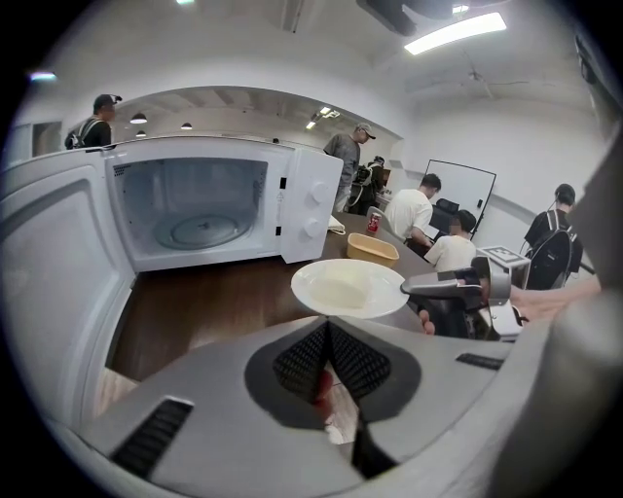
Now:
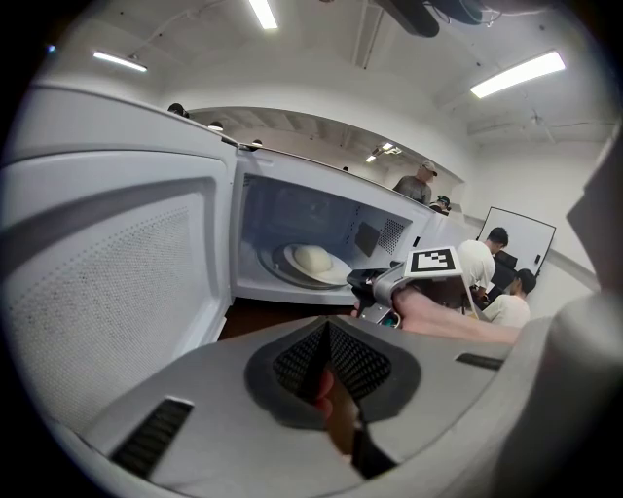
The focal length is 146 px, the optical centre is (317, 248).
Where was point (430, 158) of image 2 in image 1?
[368, 118]
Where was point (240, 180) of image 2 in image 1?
[111, 173]
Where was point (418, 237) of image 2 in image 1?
[284, 180]
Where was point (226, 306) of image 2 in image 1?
[129, 280]
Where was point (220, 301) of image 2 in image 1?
[119, 275]
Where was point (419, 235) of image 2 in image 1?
[284, 177]
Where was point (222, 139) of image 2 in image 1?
moved
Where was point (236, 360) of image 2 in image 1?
on the gripper
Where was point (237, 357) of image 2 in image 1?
on the gripper
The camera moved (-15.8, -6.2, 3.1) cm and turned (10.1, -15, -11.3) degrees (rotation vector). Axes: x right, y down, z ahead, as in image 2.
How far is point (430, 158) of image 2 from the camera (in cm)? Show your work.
Same point in image 1: (368, 118)
Lens distortion: too large to triangulate
Estimated depth ≈ 174.3 cm
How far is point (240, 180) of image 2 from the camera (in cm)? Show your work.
Same point in image 1: (111, 173)
Lens distortion: too large to triangulate
Estimated depth ≈ 15.1 cm
